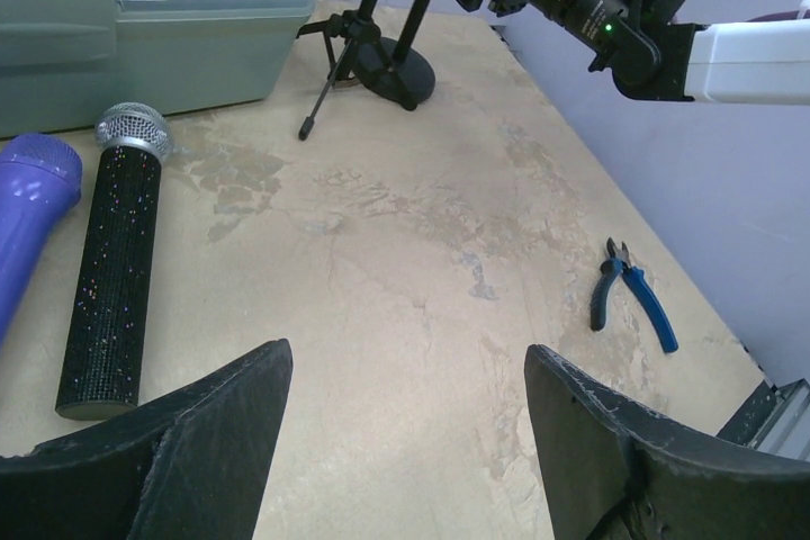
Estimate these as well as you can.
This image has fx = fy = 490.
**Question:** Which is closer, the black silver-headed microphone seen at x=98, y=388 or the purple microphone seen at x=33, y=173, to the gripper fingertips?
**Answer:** The black silver-headed microphone.

